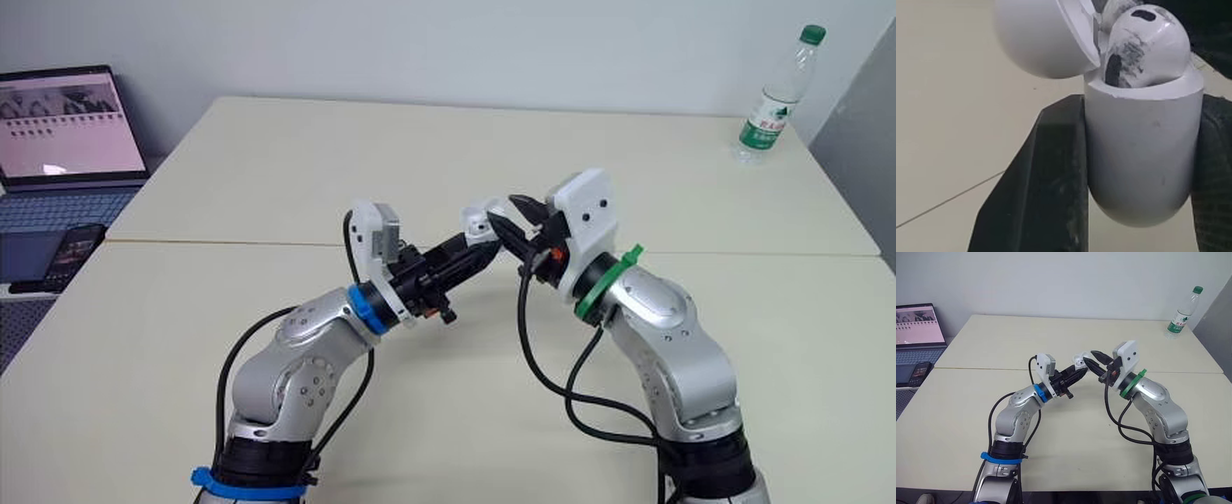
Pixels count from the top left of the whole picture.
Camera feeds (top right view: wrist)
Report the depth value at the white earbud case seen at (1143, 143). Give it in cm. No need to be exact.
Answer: 7 cm
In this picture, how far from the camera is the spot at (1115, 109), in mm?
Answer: 74 mm
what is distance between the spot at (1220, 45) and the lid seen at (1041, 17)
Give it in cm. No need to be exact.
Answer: 3 cm
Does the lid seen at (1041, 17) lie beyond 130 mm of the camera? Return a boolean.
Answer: false
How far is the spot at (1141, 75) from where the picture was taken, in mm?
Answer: 73 mm
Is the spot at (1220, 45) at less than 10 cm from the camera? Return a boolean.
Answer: true
